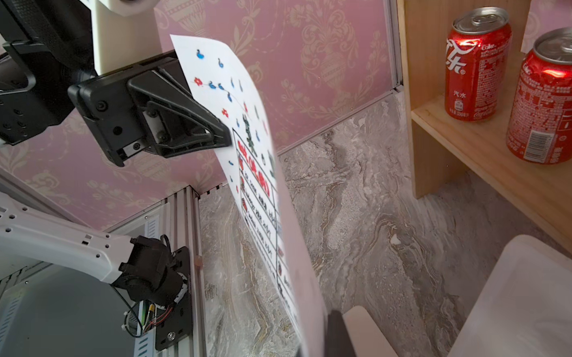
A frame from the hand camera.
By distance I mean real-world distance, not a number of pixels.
How far would I have to move to get from pixel (77, 25) to pixel (254, 33) in a straight line? Tell me briefly.
Looks like 19.1 inches.
Length of the straight line joining pixel (173, 18) and pixel (379, 17)? Answer in a sentence.
They're about 20.3 inches apart.
what depth is pixel (104, 169) at
Tell me briefly.
Roughly 30.3 inches.
Distance of pixel (77, 25) from camera < 6 inches?
No
For pixel (102, 112) and pixel (173, 18), which is farther from the camera? Answer in a sentence.
Pixel (173, 18) is the more distant one.
How far does pixel (254, 33) lie from the point of view of this shot? Tell me briefly.
About 26.3 inches.
